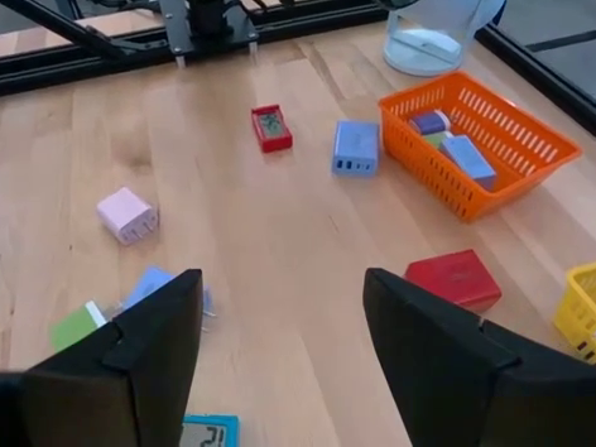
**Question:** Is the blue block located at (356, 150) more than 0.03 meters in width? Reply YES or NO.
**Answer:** YES

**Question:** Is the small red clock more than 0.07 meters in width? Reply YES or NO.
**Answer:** NO

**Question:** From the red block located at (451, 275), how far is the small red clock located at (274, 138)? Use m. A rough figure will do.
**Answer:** I'd say 0.23 meters.

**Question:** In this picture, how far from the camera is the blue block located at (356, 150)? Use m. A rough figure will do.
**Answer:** I'd estimate 0.42 meters.

